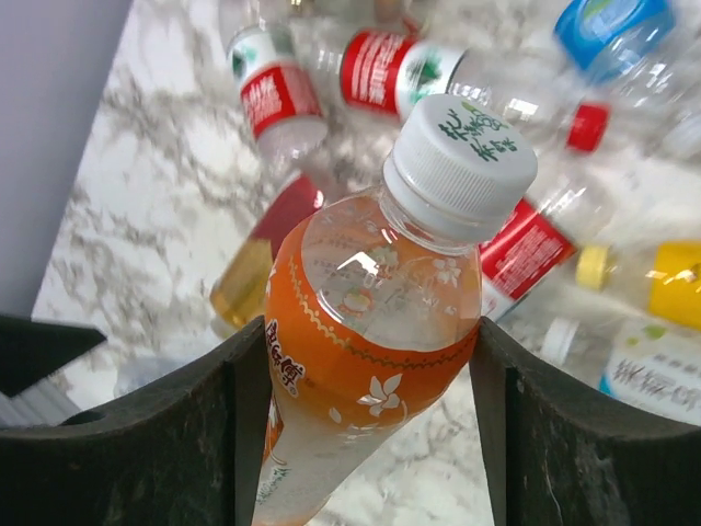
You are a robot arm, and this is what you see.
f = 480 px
What is the depth separation between the spot at (x=588, y=341) and the spot at (x=334, y=129), the farther of the two, in mm?
Answer:
112
Say whether the spot at (x=157, y=78) sits closer to the lens than the spot at (x=508, y=437) does. Yes or no?
Answer:
No.
is the spot at (x=654, y=164) closer than 600 mm to the camera
Yes or no?
Answer:
Yes.
Work out how far the spot at (x=482, y=41) is from the camera's viewpoint. [mm]
Answer:
369
Measure how far the spot at (x=334, y=129) and the spot at (x=482, y=41) are from each other. [mm]
Answer:
146
What's the depth of the spot at (x=462, y=327) in this frame, in mm?
Answer:
122
What is the Euclidean distance between the spot at (x=157, y=78) and the spot at (x=588, y=341), in mm?
Answer:
517
For the log: distance between the spot at (x=654, y=164) and the spot at (x=508, y=437), in mm?
Answer:
293
